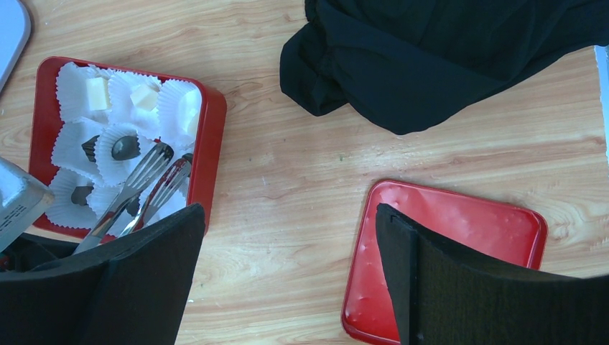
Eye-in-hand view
The left/right gap between the gripper fingers and the box seen at (x=211, y=123) measures 3.5 in to the left.
From the hand's current position, the red lid seen at (x=459, y=230) is to the right.
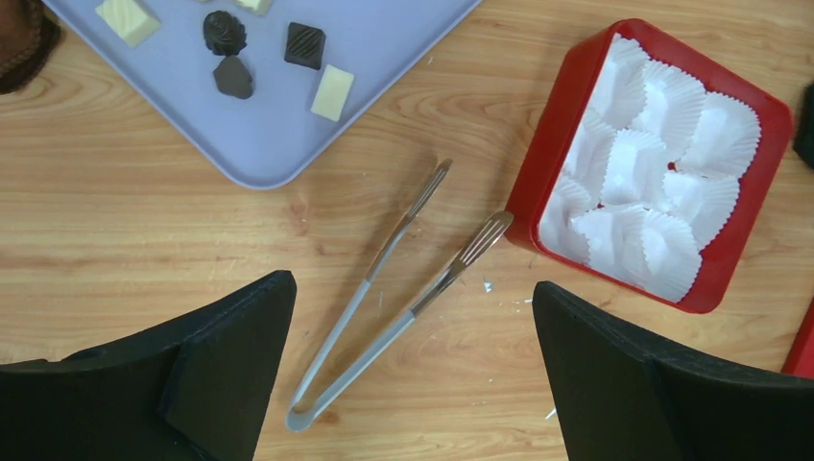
The left/right gap between the gripper fingers and the lavender tray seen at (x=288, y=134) measures 3.8 in to the left.
From the hand's current position, the red box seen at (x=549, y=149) is to the right.
